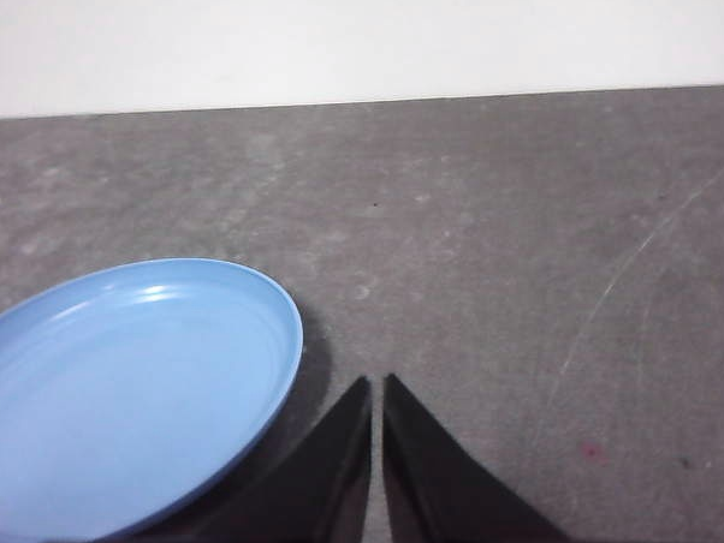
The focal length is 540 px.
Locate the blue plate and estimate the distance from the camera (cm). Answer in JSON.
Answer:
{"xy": [124, 391], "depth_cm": 29.8}

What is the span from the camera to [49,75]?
2.435ft

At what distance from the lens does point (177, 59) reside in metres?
0.701

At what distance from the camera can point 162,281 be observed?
0.362 metres

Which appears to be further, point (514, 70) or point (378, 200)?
point (514, 70)

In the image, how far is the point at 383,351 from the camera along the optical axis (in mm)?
309

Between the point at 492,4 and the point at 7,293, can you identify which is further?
the point at 492,4

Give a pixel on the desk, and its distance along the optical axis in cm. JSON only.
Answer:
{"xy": [521, 242], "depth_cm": 38.8}

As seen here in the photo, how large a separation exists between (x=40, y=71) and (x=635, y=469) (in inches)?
32.68

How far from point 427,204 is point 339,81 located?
31.0 cm

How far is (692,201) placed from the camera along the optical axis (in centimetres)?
41.1

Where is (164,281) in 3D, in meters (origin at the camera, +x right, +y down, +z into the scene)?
(-0.131, 0.007, 0.362)

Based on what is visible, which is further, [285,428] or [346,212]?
[346,212]

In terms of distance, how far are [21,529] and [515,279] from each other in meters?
0.291

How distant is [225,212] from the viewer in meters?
0.480

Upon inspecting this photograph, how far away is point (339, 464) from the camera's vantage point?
8.4 centimetres

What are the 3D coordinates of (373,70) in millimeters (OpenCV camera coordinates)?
(14, -250, 670)

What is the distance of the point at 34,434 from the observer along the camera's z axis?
0.914 ft

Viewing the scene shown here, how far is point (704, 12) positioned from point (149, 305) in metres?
0.632
